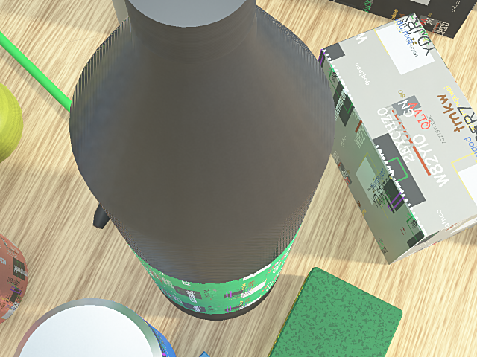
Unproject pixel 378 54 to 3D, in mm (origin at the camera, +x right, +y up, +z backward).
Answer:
(85, 75, -388)

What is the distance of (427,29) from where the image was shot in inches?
19.12

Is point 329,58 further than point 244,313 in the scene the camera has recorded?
No

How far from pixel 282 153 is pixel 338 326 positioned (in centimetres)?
22.5

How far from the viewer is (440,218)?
356 mm

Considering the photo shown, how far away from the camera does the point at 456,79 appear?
1.561 ft

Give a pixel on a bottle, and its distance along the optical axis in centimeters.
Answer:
(204,146), 17.0 centimeters

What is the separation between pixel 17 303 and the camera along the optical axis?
411mm

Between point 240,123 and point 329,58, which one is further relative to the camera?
point 329,58

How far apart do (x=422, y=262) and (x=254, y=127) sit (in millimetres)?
296

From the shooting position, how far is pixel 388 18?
490 millimetres

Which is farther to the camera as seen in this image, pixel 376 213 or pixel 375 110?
pixel 376 213

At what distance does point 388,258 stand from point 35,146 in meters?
0.258

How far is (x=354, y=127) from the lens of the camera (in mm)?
388

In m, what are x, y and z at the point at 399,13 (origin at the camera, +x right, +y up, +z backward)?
(0.120, 0.124, -0.479)

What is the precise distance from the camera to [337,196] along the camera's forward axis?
44.6 cm

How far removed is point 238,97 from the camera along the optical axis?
0.162m

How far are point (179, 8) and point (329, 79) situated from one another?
27.2 cm
